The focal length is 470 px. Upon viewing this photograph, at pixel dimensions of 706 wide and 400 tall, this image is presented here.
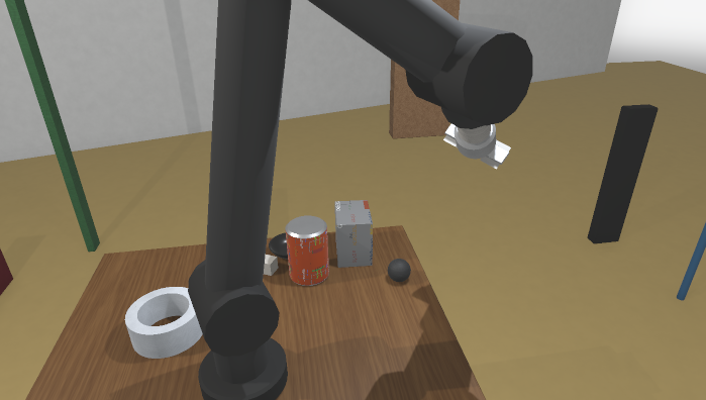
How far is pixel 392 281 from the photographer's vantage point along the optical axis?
2.847ft

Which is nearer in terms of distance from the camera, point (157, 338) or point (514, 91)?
point (514, 91)

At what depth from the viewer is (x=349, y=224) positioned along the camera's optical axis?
2.831ft

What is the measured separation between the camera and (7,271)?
193.7 centimetres

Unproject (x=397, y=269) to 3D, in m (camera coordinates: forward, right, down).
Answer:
(0.842, 0.081, 0.124)

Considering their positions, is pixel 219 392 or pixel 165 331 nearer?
pixel 219 392

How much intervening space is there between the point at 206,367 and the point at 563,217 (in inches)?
83.73

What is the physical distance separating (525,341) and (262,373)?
1.242 meters

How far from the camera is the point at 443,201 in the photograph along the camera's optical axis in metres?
2.521

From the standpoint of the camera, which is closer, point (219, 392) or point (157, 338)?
point (219, 392)

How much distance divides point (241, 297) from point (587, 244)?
1998 mm

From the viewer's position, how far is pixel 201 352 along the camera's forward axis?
2.376ft

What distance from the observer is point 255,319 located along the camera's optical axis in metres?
0.572

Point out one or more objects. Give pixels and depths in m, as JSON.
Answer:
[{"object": "ball", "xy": [399, 270], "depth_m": 0.841}, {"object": "box", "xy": [354, 233], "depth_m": 0.873}, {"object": "can", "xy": [307, 250], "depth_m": 0.818}]

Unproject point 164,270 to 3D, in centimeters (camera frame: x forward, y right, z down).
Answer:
(90.9, -36.1, 13.5)

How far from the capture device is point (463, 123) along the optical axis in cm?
54.0

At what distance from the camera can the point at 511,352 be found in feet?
5.182

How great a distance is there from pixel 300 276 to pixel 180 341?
225mm
